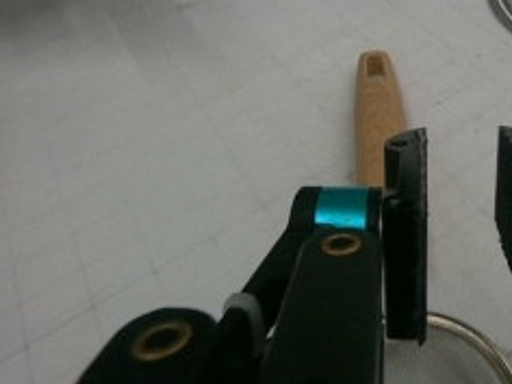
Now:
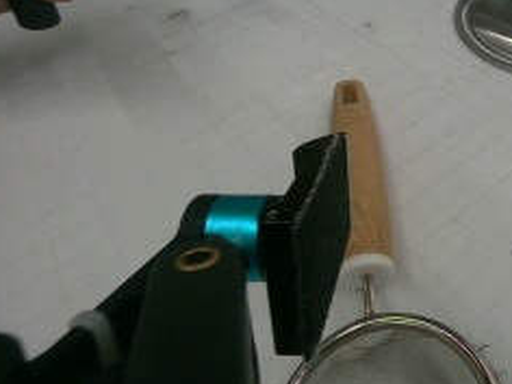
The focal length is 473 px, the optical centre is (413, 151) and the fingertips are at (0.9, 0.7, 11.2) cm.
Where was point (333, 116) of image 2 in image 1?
[357, 89]
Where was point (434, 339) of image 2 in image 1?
[460, 340]
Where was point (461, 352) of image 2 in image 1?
[488, 356]
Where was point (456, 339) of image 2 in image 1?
[483, 342]
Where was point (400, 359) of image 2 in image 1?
[425, 357]
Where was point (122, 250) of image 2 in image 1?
[138, 219]
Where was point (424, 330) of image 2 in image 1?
[447, 330]
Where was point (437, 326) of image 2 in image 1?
[462, 326]
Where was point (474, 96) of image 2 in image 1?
[505, 76]
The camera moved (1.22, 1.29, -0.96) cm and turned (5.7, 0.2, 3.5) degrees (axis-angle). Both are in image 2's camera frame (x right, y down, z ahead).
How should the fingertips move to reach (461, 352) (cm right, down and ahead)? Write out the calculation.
Same point in image 1: (488, 356)
Lens distortion: small
Without the rotation = (488, 356) rotated by (-5.7, -0.2, -3.5) degrees = (504, 409)
Parallax in y = 409 − 352 = 57 px
Pixels from centre = 409 − 151 = 258 px
Depth = (focal length × move down − pixels from centre × move ahead) ÷ parallax = (473 × 1.29 − 258 × (-0.96)) ÷ 57 = (610.17 − (-247.68)) ÷ 57 = 857.85 ÷ 57 = 15.1 cm
Right of the camera = (x − centre x) × depth ÷ focal length = (461 − 413) × 15.1 ÷ 473 = 1.5 cm
Down from the camera = (y − centre y) × depth ÷ focal length = (352 − 151) × 15.1 ÷ 473 = 6.4 cm
Offset = (right, down, depth) − fingertips = (1.5, 6.4, 15.1) − (0.9, 0.7, 11.2) = (0.6, 5.7, 3.9) cm
Between the fingers? no
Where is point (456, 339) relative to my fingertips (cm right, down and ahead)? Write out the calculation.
Same point in image 1: (483, 342)
Lens distortion: small
Without the rotation = (483, 342) rotated by (-5.7, -0.2, -3.5) degrees = (498, 394)
Parallax in y = 394 − 339 = 55 px
Pixels from centre = 394 − 151 = 243 px
Depth = (focal length × move down − pixels from centre × move ahead) ÷ parallax = (473 × 1.29 − 243 × (-0.96)) ÷ 55 = (610.17 − (-233.28)) ÷ 55 = 843.45 ÷ 55 = 15.3 cm
Right of the camera = (x − centre x) × depth ÷ focal length = (456 − 413) × 15.3 ÷ 473 = 1.4 cm
Down from the camera = (y − centre y) × depth ÷ focal length = (339 − 151) × 15.3 ÷ 473 = 6.1 cm
Offset = (right, down, depth) − fingertips = (1.4, 6.1, 15.3) − (0.9, 0.7, 11.2) = (0.5, 5.4, 4.1) cm
Between the fingers? no
